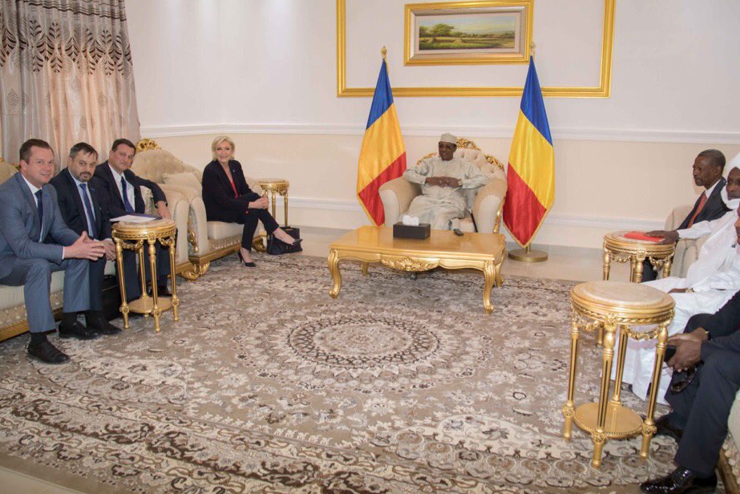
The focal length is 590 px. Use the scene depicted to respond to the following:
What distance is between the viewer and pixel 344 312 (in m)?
4.47

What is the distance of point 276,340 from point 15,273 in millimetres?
1623

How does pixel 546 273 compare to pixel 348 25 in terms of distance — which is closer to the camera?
pixel 546 273

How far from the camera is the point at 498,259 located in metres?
4.53

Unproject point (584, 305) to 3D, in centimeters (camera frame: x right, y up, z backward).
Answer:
(89, -24, -247)

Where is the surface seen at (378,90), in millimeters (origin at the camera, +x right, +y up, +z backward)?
(87, 1726, -6524)

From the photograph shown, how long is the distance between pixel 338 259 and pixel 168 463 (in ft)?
7.85

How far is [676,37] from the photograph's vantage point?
5.74 metres

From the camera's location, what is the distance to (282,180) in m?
6.62

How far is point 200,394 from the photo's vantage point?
10.4ft

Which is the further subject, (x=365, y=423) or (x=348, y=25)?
(x=348, y=25)

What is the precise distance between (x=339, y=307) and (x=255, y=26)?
13.7 ft

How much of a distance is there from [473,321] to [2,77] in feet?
13.7

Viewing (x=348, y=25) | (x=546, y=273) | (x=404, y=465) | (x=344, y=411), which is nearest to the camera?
(x=404, y=465)

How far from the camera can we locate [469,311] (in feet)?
14.8

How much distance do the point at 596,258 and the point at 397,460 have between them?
4449mm

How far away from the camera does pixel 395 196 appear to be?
5643 mm

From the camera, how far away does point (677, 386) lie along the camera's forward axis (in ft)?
8.71

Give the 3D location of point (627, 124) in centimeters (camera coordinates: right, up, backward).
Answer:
(260, 124, -604)

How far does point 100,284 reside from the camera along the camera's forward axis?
4099 mm

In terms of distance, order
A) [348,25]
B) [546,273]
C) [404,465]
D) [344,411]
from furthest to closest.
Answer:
[348,25], [546,273], [344,411], [404,465]

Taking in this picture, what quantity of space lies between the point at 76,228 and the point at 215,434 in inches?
85.4
